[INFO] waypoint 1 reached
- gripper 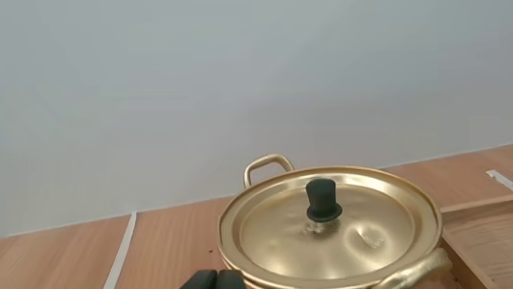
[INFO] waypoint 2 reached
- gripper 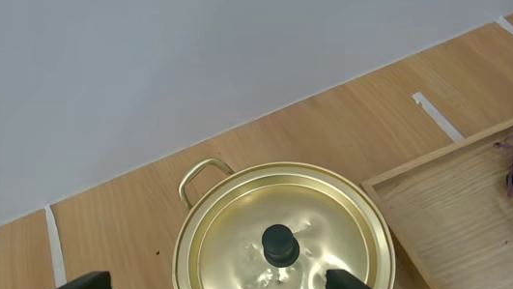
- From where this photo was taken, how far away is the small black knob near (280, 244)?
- 26.4 centimetres
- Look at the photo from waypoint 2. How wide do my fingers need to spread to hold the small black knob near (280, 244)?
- 2.6 centimetres
